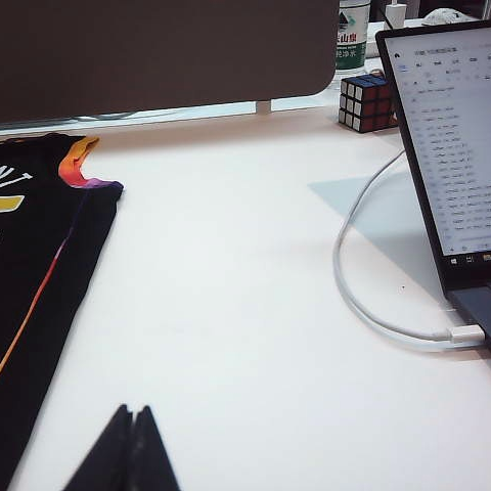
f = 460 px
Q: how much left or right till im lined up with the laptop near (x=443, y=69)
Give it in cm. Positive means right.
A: 20.3
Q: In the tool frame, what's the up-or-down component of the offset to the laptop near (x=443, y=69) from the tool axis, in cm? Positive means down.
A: -0.9
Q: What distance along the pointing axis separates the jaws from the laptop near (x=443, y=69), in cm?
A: 31.8
